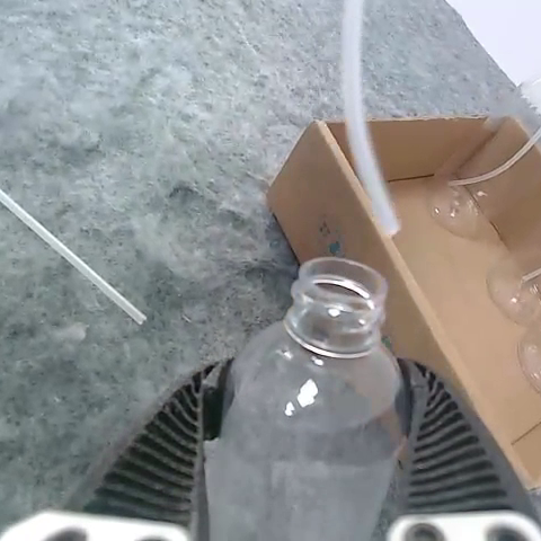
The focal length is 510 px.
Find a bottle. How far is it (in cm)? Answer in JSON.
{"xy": [309, 444], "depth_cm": 9.7}
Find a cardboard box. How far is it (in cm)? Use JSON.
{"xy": [326, 228], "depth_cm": 21.2}
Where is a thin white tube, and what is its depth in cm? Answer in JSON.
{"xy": [358, 135], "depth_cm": 22.7}
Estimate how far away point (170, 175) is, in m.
0.230
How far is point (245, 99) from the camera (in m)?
0.279
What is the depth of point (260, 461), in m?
0.099
